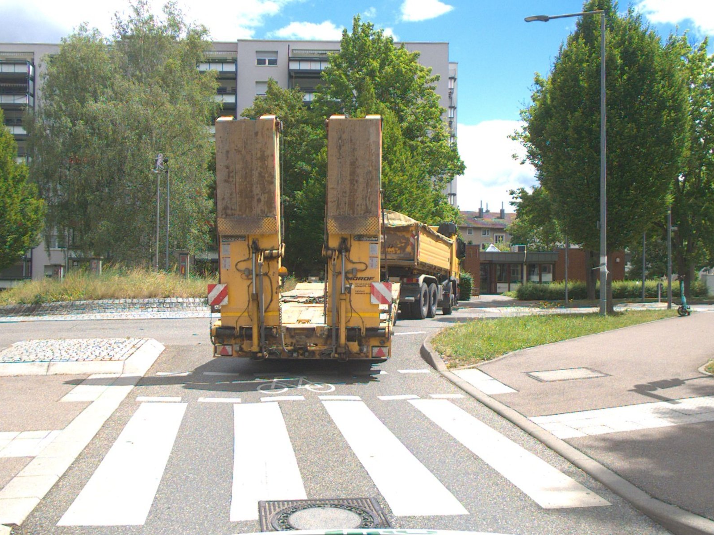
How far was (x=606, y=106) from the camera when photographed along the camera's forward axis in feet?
70.3

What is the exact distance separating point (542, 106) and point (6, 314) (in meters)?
18.6

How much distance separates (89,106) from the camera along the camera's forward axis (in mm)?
44897

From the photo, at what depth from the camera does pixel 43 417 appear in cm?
709

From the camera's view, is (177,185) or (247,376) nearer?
(247,376)

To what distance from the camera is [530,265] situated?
68.0 metres

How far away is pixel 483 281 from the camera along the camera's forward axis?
61858mm

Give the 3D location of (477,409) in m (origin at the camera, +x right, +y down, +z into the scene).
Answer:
(1.33, 1.49, 7.98)

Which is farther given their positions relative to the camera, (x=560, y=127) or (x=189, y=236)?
(x=189, y=236)

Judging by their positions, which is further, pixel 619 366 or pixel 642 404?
pixel 619 366

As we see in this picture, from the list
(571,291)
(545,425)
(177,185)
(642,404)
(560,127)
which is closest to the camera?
(545,425)

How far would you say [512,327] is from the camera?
15.7 metres

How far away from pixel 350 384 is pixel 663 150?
54.0 feet

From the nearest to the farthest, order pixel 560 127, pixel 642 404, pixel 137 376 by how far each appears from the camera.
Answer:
pixel 642 404 < pixel 137 376 < pixel 560 127

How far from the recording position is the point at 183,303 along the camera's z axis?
22.1 meters

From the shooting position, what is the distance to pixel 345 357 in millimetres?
9652

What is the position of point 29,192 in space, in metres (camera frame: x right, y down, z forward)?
(-18.55, -4.02, 40.39)

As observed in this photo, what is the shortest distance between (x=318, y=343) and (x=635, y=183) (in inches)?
647

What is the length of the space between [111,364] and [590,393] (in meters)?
6.38

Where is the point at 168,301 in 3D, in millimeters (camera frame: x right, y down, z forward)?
(-5779, 1000, 21974)

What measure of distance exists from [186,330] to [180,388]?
26.8 feet

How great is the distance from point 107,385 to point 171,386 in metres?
0.79

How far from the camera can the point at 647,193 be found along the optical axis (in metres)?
22.1
